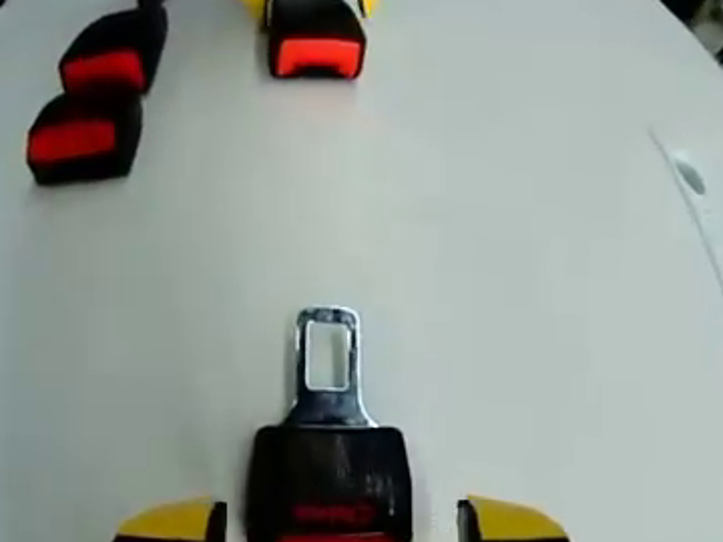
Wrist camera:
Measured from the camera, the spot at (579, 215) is 21.2 cm away.
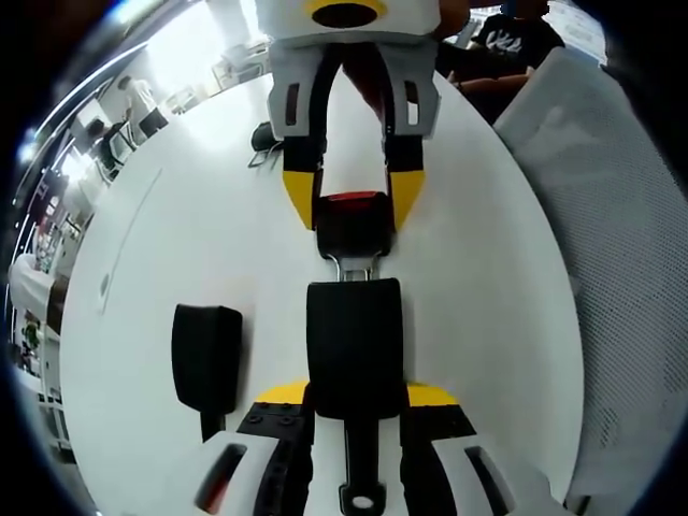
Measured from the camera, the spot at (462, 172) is 17.6 cm away.
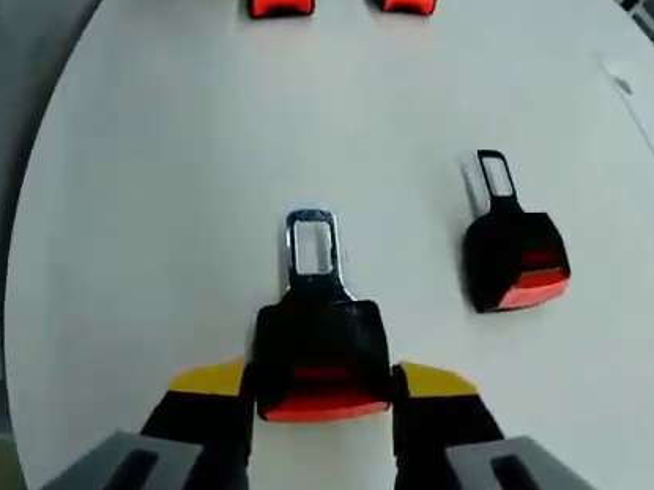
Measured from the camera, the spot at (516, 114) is 20.4 cm away.
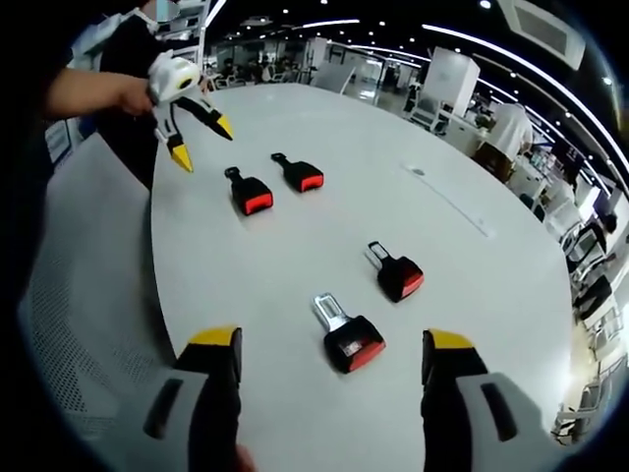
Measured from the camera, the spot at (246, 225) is 28.8 cm away.
